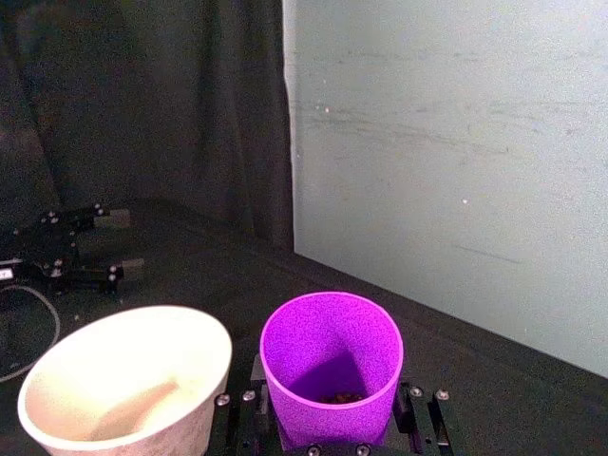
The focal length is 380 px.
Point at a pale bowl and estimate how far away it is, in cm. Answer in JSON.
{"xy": [56, 379], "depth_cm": 26.5}
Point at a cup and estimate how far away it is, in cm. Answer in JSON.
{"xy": [331, 356], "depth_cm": 16.6}
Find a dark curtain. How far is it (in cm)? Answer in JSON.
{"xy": [143, 113], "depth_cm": 77.7}
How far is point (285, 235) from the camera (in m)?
0.959
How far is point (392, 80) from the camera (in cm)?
70.5
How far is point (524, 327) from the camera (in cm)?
67.8
